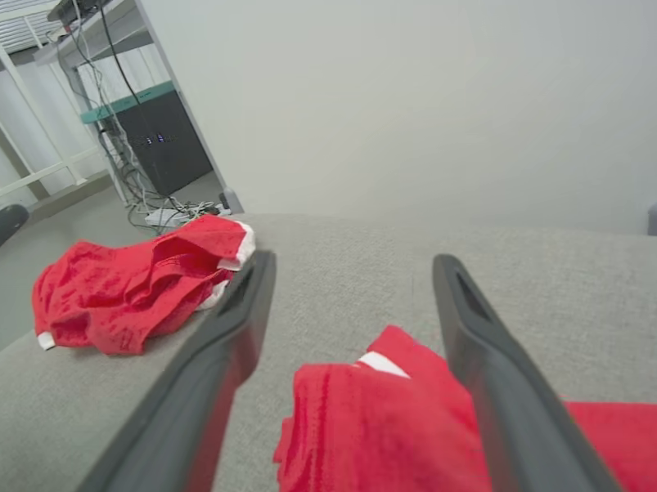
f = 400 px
> Figure out whether the spot at (x=449, y=288) or the spot at (x=195, y=108) is nearer the camera.
spot at (x=449, y=288)
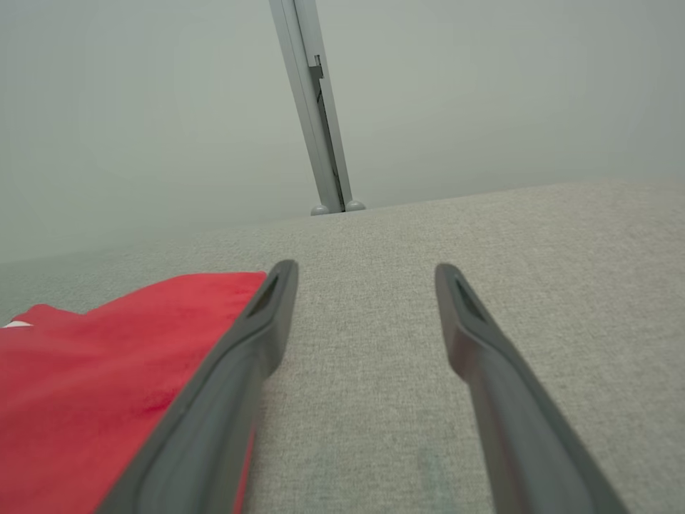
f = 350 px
> Figure out whether the spot at (x=493, y=209) or the spot at (x=364, y=190) is nearer the camera.
spot at (x=493, y=209)
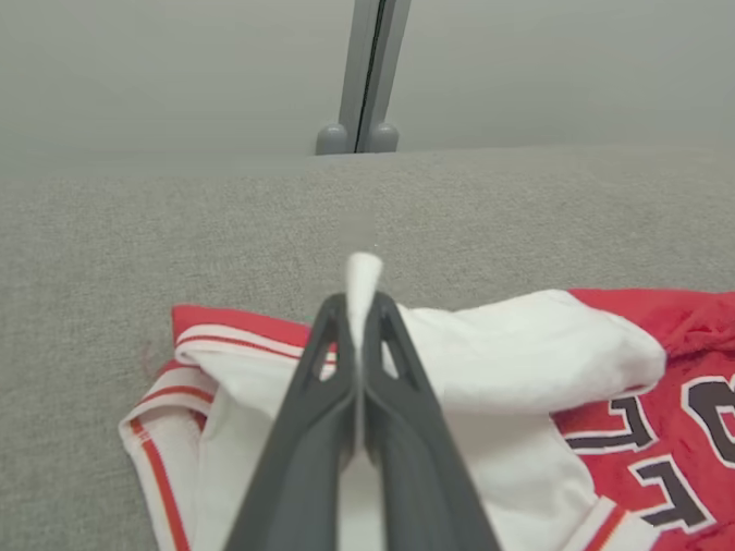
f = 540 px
> Figure out whether the spot at (x=720, y=5) or the spot at (x=542, y=419) is nearer the camera.
spot at (x=542, y=419)
